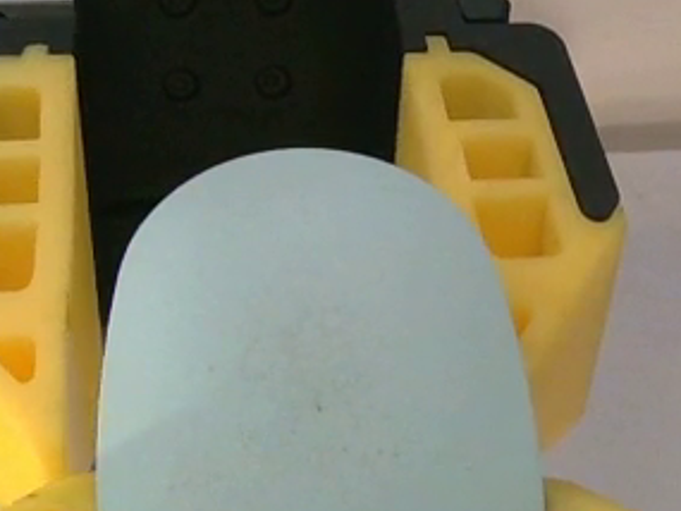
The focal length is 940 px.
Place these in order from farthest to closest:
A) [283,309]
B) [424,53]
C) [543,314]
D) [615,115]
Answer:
1. [615,115]
2. [424,53]
3. [543,314]
4. [283,309]

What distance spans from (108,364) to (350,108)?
9.1 centimetres

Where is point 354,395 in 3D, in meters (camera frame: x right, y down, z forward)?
(0.001, 0.012, 0.085)

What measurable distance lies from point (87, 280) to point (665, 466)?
445 mm

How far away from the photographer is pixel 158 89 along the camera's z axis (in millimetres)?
159

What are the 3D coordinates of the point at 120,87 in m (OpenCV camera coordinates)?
(-0.037, -0.029, 0.157)

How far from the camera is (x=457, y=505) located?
80 millimetres

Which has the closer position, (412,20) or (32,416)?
(32,416)

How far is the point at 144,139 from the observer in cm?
16.2

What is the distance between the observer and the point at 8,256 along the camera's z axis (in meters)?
0.114

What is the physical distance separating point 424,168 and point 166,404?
60mm

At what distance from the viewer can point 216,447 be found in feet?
0.268

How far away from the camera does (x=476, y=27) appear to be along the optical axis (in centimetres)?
14.7

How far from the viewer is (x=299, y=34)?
0.523 feet

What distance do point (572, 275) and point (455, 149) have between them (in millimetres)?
25

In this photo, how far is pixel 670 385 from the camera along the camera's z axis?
54.6 cm

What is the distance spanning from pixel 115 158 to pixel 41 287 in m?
0.059

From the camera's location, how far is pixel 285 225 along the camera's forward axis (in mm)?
94

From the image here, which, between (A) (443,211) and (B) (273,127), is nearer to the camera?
(A) (443,211)

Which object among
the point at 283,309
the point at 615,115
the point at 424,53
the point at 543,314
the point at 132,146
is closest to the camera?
the point at 283,309

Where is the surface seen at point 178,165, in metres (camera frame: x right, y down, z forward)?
(-0.029, -0.016, 0.165)
